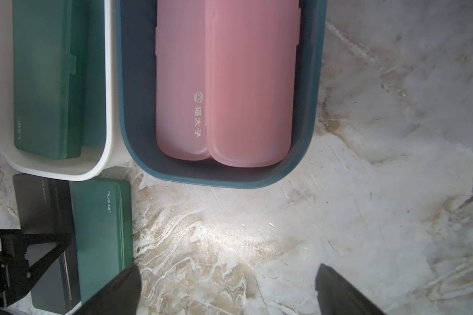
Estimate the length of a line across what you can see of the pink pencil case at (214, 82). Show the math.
Physical size ≈ 13.1 cm
Endpoints: (156, 82), (293, 82)
Apparent size = 293 − 156 = 137 px
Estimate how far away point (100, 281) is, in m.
0.258
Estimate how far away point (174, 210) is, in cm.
24.8
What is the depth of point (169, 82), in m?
0.186
